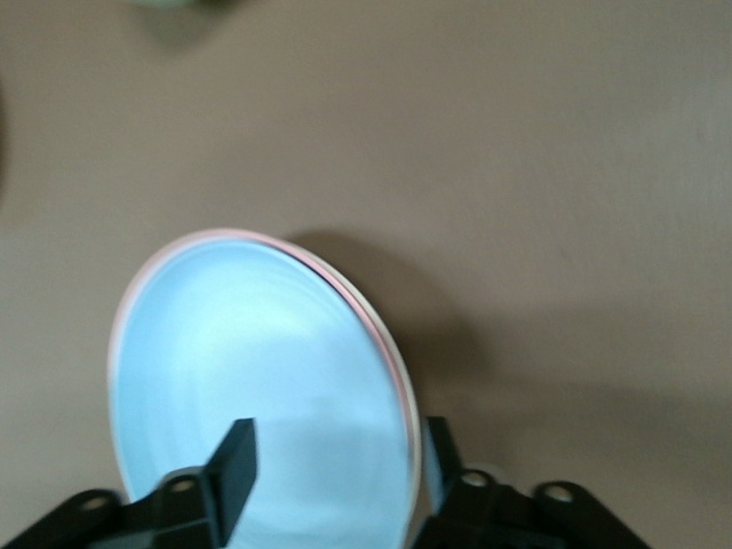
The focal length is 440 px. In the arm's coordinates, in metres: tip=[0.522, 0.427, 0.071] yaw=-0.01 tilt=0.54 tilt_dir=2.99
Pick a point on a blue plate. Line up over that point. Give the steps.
Blue plate: at (237, 325)
Spot straight below the gripper: (393, 403)
Error right in the image ≈ -0.091 m
Error up in the image ≈ 0.030 m
Image right, in the arm's axes = (cos(yaw), sin(yaw)) = (cos(-0.01), sin(-0.01)) = (1.000, -0.010)
Image up, in the arm's axes = (-sin(yaw), cos(yaw)) = (0.010, 1.000)
Move = error right · image right + error up · image up = -0.091 · (1.000, -0.010) + 0.030 · (0.010, 1.000) = (-0.091, 0.031) m
Target = tip + move = (0.522, 0.427) + (-0.091, 0.031) = (0.431, 0.458) m
Length of the move = √((-0.091)² + 0.031²) = 0.096 m
Lined up before the move (within 0.02 m)? 0.096 ≥ 0.02, so no
